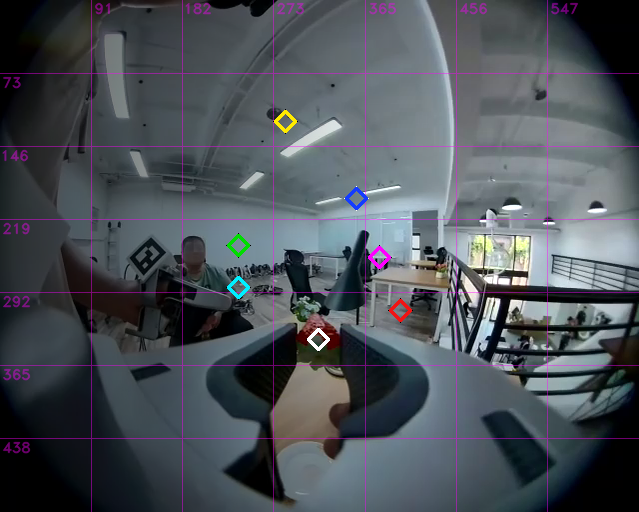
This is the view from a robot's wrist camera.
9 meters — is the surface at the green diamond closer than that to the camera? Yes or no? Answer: yes
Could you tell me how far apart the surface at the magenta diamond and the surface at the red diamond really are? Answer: 2.65 meters
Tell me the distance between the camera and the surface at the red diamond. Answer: 2.46 meters
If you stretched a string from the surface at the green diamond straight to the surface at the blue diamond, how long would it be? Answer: 4.78 meters
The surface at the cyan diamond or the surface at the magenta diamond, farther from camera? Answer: the surface at the magenta diamond
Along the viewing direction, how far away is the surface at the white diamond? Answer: 0.10 meters
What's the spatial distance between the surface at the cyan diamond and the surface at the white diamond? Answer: 4.55 meters
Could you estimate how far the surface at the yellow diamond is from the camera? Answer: 2.37 meters
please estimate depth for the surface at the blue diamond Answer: 5.68 meters
